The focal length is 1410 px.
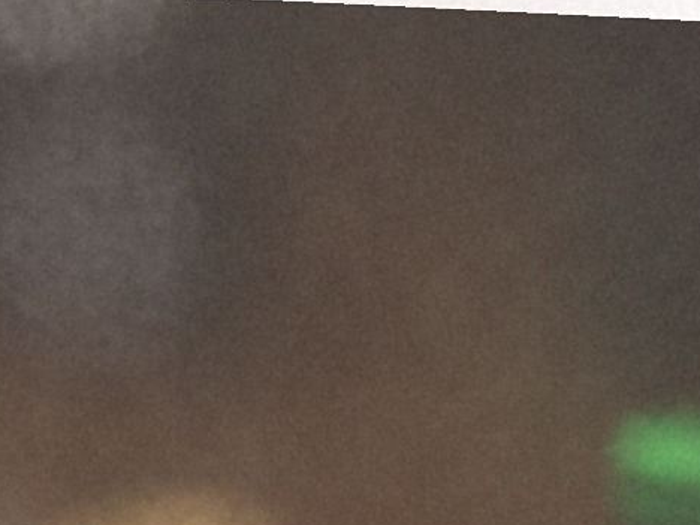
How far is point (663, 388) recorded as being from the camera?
1.032 ft

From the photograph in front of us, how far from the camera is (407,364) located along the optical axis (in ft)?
1.150

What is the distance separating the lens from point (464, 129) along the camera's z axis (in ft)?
1.080

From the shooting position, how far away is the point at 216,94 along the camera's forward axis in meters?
0.367

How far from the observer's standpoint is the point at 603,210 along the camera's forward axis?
1.031 feet

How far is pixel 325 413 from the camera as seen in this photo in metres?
0.368
